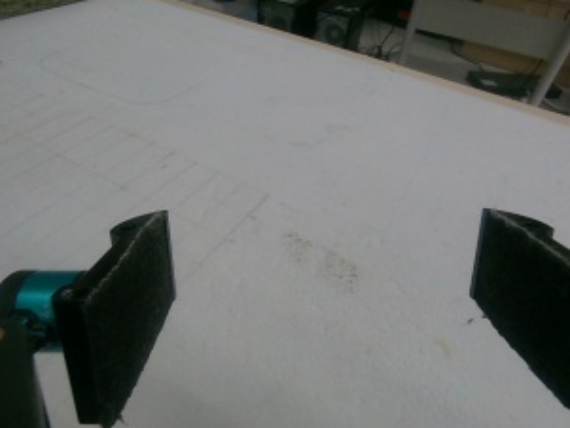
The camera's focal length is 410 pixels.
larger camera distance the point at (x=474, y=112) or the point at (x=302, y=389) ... point at (x=474, y=112)
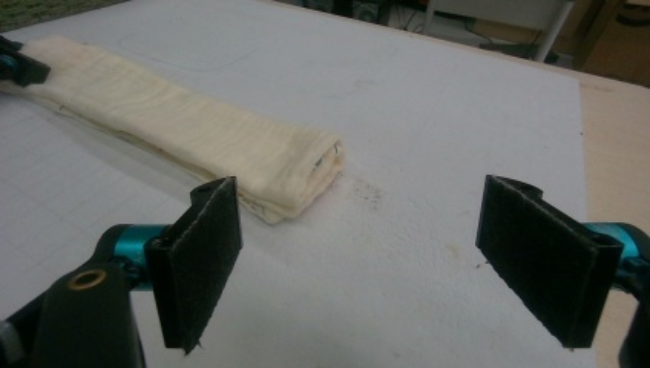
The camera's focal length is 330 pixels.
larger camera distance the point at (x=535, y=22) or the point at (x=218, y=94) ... point at (x=535, y=22)
